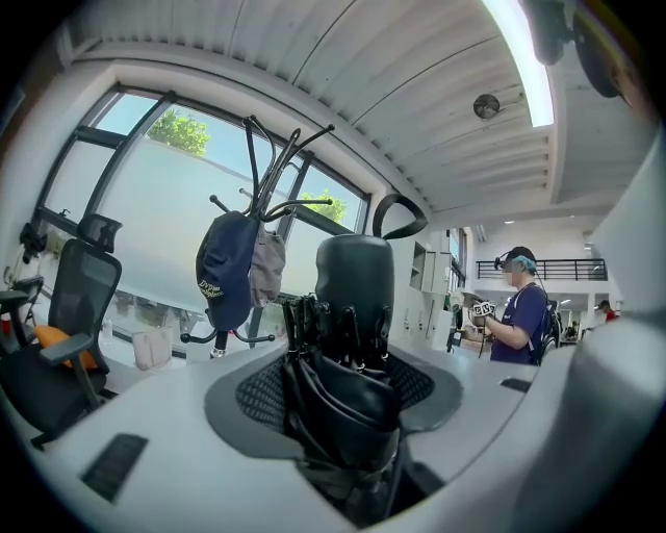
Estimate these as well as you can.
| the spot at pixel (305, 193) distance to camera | 149.4 centimetres |
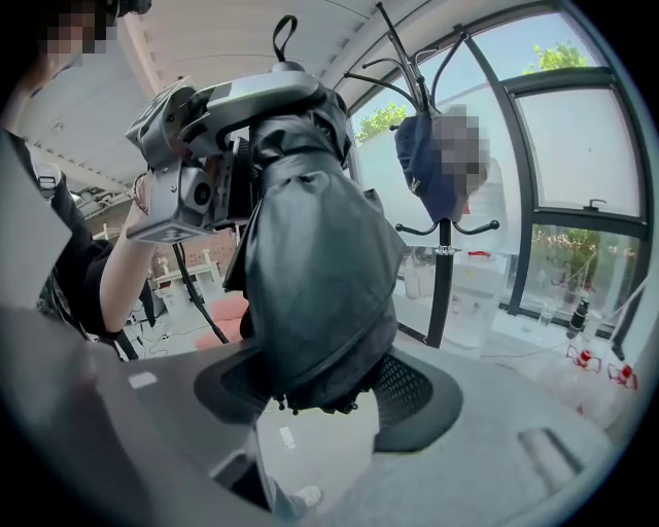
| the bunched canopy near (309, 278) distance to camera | 7.3 centimetres |
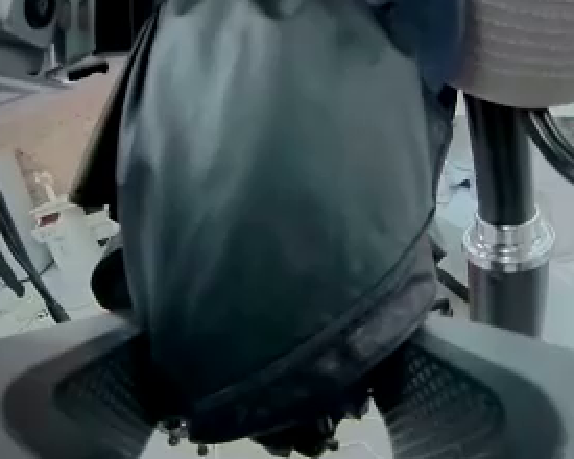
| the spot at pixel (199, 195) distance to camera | 7.4 centimetres |
